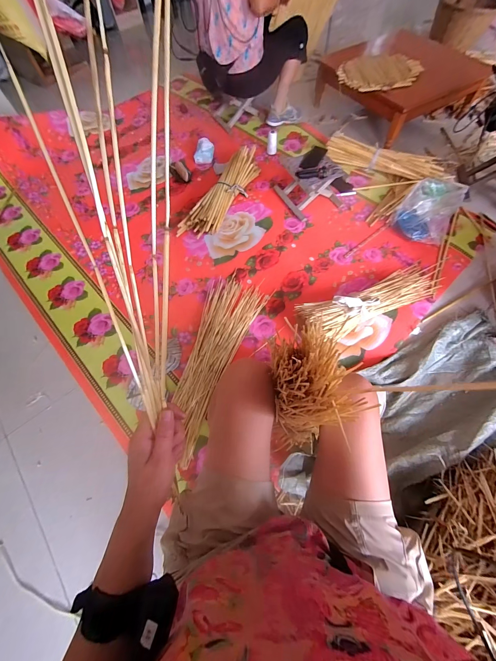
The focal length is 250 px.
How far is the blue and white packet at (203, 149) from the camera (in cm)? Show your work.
Edge pixels: (203, 137), (203, 165)
Real size ≈ 16.4 cm
Apparent size = 165 - 137 = 28 px
Depth = focal length · real size / apparent size = 250 · 16.4 / 28 = 146.4 cm
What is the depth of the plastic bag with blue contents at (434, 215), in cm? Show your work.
Edge pixels: (447, 180), (413, 241)
Real size ≈ 32.5 cm
Apparent size = √((447 - 413)² + (241 - 180)²) = 70 px
Depth = focal length · real size / apparent size = 250 · 32.5 / 70 = 116.1 cm
